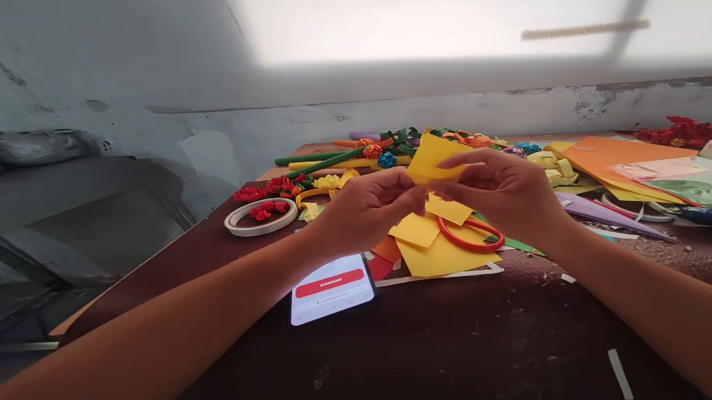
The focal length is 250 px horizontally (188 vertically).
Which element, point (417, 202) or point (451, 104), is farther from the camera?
point (451, 104)

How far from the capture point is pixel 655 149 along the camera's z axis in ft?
1.234

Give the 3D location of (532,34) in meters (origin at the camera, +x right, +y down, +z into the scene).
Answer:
(0.402, -0.509, 0.427)

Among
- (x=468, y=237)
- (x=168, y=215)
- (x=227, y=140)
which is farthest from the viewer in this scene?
(x=168, y=215)

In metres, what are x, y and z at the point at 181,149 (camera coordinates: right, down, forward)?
(-0.519, -0.218, 0.892)

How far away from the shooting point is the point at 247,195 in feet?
1.479

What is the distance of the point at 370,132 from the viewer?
2.313 feet

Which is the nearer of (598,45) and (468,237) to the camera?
(468,237)

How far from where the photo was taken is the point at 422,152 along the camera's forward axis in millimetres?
207

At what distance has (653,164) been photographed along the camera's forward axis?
32.3 cm

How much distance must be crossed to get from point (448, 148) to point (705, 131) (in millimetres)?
725

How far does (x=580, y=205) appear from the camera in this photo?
280mm

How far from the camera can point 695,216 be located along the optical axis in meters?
0.213

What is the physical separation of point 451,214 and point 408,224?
0.062 m

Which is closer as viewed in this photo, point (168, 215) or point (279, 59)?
point (279, 59)

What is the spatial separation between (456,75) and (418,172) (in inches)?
22.06

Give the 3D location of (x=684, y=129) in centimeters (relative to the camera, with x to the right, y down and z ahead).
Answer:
(75.7, -20.5, 38.2)

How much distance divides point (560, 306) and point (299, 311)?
22.6 centimetres

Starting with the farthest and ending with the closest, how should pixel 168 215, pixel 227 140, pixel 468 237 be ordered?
pixel 168 215, pixel 227 140, pixel 468 237

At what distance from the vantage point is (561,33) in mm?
406

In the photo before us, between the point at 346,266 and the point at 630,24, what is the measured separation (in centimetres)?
87.0

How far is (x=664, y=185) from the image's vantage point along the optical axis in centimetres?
27.8

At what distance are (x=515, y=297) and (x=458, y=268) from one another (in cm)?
5.8
